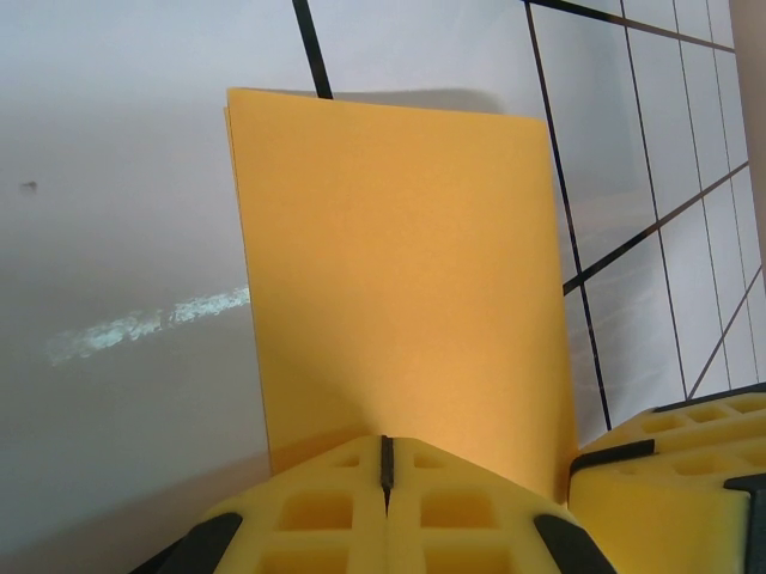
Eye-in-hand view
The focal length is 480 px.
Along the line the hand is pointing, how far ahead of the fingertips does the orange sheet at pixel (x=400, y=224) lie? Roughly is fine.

Something like 3 centimeters.

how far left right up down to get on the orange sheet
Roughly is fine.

Approximately 0 centimeters right and 4 centimeters up.

